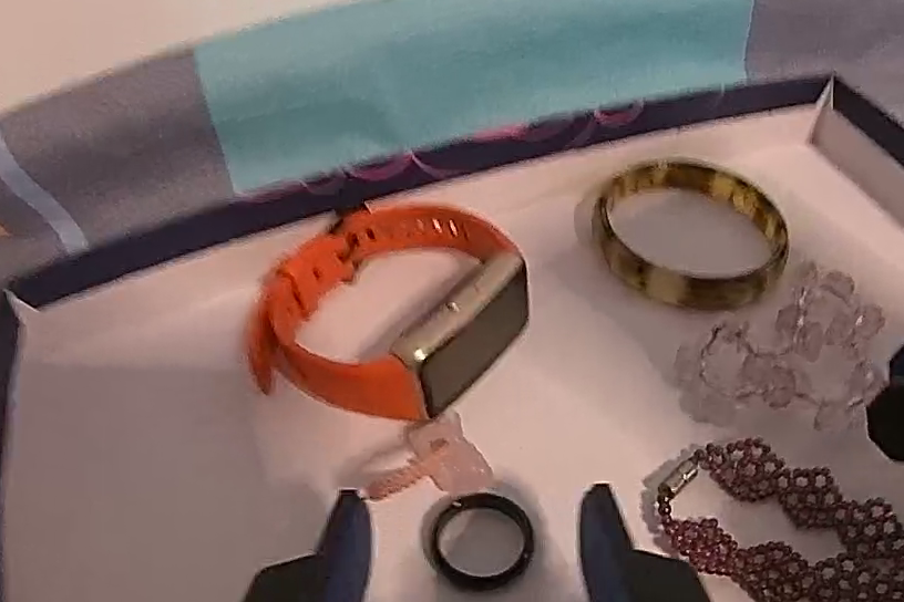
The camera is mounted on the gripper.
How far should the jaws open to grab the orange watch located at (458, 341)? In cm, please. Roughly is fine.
Maybe 7 centimetres.

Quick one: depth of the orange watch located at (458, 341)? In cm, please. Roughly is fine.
The depth is 15 centimetres.

